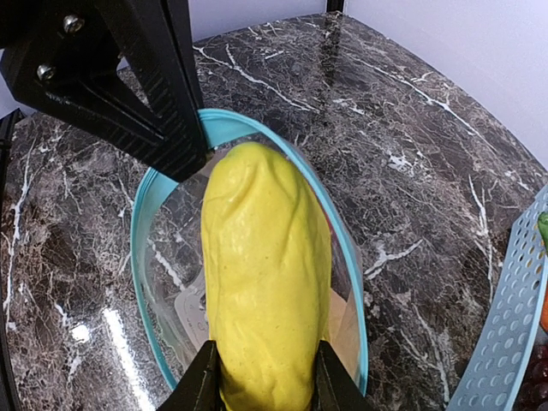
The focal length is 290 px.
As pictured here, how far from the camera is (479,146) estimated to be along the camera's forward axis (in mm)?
316

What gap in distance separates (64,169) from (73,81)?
0.956 feet

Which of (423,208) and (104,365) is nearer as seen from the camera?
(104,365)

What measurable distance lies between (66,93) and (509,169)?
0.450 m

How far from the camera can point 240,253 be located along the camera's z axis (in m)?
0.075

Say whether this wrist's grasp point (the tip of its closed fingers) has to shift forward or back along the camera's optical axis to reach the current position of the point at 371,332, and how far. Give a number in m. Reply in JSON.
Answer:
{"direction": "forward", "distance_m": 0.114}

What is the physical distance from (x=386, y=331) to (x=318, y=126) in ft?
0.762

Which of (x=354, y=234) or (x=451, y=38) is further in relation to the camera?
(x=451, y=38)

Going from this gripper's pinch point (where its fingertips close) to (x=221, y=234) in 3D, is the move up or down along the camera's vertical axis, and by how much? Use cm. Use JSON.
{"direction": "up", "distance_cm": 4.5}

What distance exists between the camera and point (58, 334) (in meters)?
0.202

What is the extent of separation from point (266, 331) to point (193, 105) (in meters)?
0.069

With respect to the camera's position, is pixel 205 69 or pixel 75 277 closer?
pixel 75 277

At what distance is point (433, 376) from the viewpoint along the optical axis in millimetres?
183

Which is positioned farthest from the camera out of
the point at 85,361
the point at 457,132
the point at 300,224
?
the point at 457,132

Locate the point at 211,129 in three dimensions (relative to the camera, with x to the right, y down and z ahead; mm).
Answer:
(-17, -24, 91)

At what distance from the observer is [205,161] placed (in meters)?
0.092

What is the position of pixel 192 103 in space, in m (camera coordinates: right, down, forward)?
(-0.023, -0.031, 0.084)

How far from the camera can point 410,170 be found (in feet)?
0.962

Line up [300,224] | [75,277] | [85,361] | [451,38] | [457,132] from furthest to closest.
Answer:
[451,38] > [457,132] > [75,277] > [85,361] > [300,224]

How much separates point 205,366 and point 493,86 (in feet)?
1.822

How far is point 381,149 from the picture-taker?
310mm

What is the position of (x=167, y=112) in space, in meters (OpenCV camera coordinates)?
(-0.029, -0.028, 0.081)

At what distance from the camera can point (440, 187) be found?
0.921ft

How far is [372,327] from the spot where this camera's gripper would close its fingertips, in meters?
0.150

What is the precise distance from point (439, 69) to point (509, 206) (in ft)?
1.052

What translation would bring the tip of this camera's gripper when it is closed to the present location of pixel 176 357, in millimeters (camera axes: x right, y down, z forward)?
(-68, 64, 104)

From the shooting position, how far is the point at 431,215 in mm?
263
